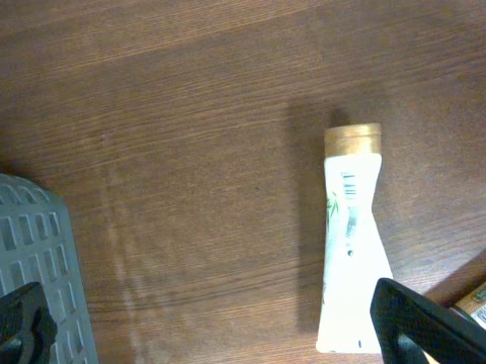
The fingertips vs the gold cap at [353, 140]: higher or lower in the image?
Lower

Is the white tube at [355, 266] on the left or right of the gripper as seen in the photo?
Right

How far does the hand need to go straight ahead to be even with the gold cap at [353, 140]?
About 208 mm

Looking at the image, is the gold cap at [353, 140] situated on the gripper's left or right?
Right

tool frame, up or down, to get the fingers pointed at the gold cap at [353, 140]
Down

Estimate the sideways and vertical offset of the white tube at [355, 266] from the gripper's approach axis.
Right by 131 mm, then down by 127 mm

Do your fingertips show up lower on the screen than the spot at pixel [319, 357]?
No

